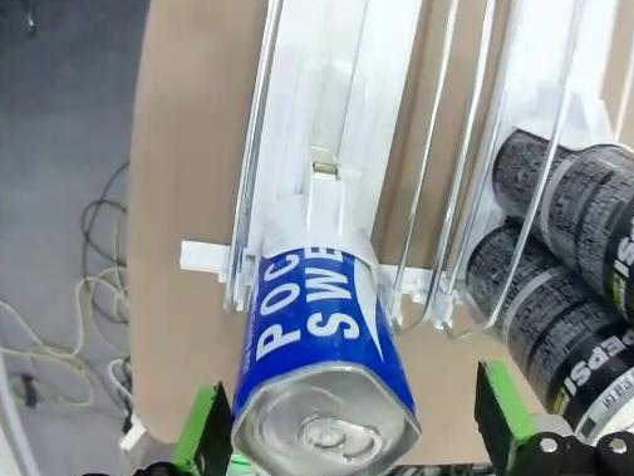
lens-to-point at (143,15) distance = 0.991 metres.
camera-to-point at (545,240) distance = 0.188 metres.
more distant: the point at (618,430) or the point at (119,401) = The point at (119,401).
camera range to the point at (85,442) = 1.479 metres.
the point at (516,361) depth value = 0.191 metres.
